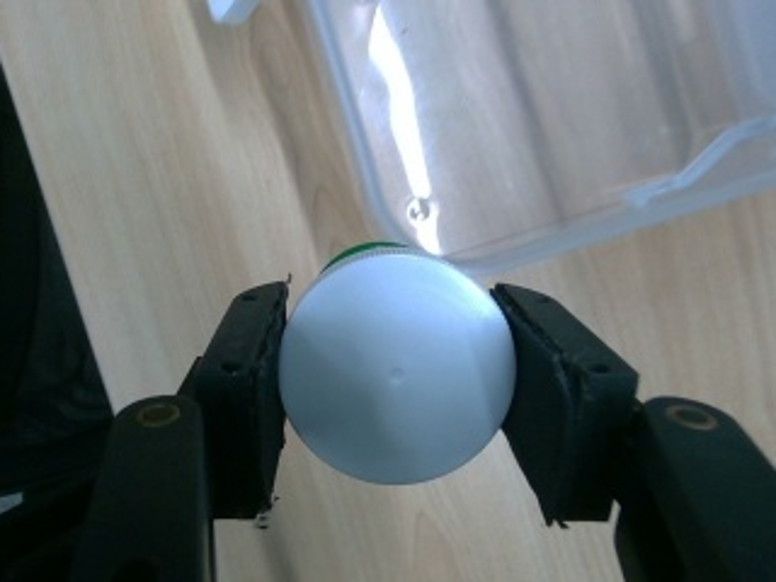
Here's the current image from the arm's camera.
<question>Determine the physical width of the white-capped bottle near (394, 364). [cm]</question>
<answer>The physical width of the white-capped bottle near (394, 364) comes out to 3.9 cm.</answer>
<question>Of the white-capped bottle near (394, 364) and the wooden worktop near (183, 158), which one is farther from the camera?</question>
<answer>Measured from the camera, the farther of the wooden worktop near (183, 158) and the white-capped bottle near (394, 364) is the wooden worktop.</answer>
